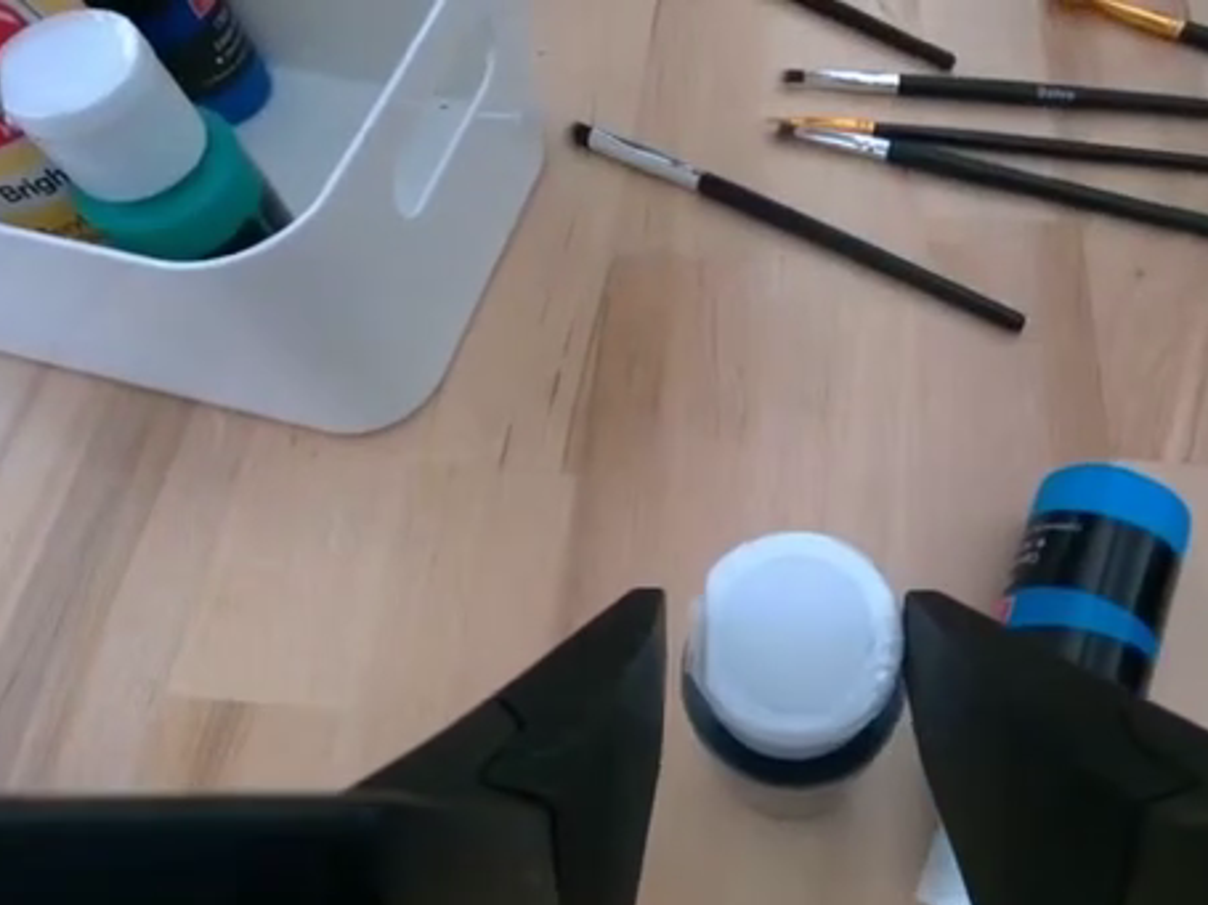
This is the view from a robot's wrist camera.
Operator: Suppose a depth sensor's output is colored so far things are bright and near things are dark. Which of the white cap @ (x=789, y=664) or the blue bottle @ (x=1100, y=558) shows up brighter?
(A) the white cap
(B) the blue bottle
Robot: B
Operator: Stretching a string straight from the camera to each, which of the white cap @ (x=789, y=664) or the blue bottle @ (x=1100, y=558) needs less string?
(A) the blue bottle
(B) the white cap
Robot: B
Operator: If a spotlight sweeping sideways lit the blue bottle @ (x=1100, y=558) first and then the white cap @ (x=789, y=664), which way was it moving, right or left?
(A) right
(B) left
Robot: B
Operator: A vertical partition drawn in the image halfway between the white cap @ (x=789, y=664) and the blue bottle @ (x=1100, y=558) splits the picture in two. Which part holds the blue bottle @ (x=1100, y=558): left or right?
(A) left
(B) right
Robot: B
